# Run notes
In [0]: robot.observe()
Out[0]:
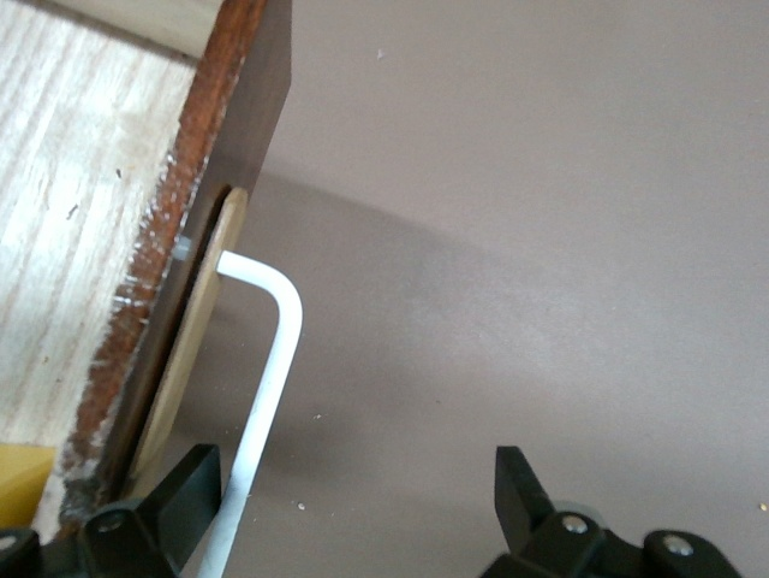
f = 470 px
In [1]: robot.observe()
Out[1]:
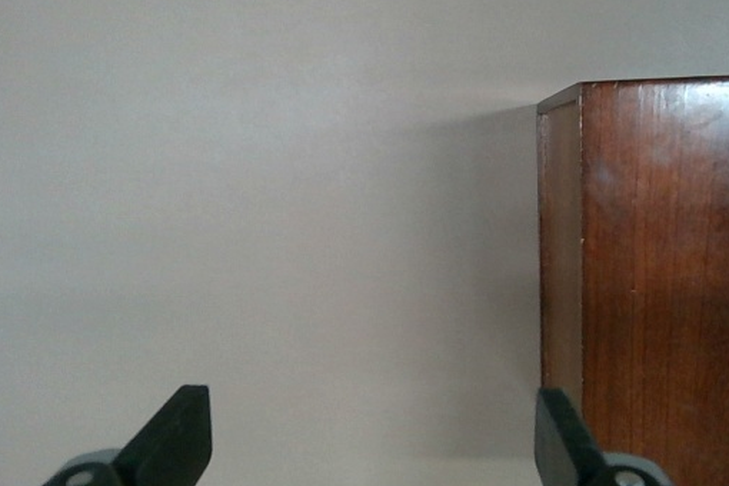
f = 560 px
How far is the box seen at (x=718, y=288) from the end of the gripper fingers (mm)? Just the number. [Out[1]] 329
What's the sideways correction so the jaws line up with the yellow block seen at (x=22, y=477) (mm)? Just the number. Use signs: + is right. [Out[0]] -102
